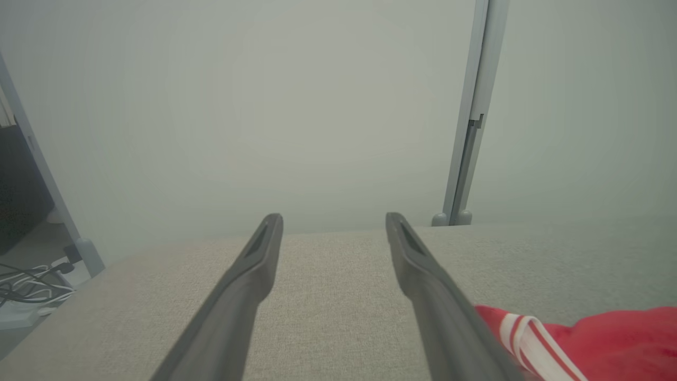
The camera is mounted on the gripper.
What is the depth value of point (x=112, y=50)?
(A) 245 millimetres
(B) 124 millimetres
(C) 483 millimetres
C
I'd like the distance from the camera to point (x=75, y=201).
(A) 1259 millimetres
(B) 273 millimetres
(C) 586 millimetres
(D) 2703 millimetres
C
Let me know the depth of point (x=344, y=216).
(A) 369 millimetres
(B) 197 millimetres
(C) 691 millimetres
C
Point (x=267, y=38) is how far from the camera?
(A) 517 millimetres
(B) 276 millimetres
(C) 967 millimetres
A
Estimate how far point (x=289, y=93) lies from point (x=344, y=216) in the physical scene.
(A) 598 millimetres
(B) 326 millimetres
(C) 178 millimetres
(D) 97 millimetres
B
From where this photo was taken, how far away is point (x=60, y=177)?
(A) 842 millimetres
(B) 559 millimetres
B
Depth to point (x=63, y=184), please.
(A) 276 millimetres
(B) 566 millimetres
B
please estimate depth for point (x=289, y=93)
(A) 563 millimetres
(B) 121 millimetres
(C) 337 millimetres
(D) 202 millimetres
A
